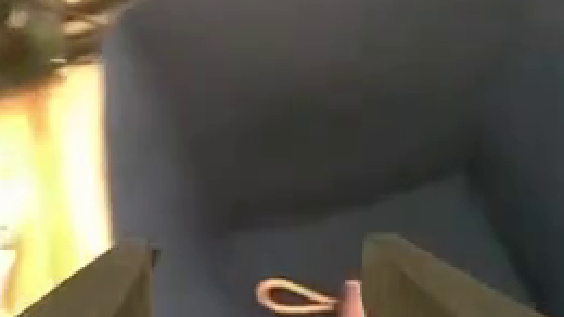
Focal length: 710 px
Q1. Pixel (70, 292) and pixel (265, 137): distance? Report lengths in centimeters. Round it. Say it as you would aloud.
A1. Thirty-nine centimetres.

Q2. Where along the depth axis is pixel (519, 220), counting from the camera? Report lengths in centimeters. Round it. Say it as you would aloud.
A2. Fifty-three centimetres.

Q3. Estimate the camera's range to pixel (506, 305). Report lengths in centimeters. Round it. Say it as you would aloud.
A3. Eight centimetres.

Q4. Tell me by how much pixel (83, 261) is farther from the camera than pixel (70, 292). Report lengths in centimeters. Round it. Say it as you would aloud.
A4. Forty-eight centimetres.

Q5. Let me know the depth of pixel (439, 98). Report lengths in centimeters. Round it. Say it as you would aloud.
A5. Fifty centimetres.

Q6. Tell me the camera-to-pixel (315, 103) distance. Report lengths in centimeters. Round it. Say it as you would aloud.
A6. Forty-six centimetres.

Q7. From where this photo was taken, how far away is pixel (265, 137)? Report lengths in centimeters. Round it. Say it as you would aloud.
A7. Forty-seven centimetres.

